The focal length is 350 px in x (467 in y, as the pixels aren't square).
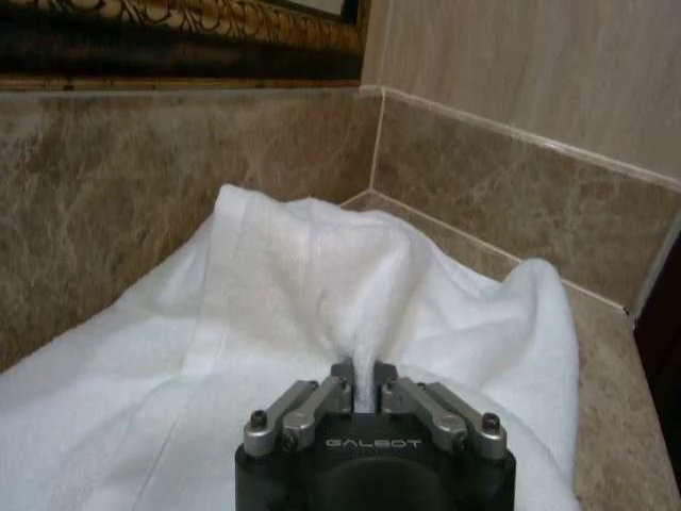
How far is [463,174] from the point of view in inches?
19.05

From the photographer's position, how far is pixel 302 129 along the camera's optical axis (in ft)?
1.255

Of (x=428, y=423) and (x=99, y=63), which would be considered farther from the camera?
(x=99, y=63)

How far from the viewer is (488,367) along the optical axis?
0.226 metres

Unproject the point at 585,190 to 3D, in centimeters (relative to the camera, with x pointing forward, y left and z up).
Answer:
(41.5, -29.0, 6.3)

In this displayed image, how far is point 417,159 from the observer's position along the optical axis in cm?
51.2

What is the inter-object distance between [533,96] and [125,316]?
474 mm

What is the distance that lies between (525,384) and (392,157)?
0.361 meters

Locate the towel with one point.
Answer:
(319, 286)

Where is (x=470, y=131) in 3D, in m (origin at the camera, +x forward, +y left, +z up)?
(0.468, -0.169, 0.130)

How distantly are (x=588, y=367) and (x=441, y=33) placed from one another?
36.0 cm

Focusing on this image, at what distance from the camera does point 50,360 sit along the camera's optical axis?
0.651ft

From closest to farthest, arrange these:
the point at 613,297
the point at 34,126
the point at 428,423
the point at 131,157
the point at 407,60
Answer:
the point at 428,423, the point at 34,126, the point at 131,157, the point at 613,297, the point at 407,60

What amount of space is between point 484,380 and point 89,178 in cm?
27.2

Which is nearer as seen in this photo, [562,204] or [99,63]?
[99,63]

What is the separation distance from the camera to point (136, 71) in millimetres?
227

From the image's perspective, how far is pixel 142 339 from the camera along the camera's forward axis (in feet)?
0.707

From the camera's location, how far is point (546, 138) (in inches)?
17.10
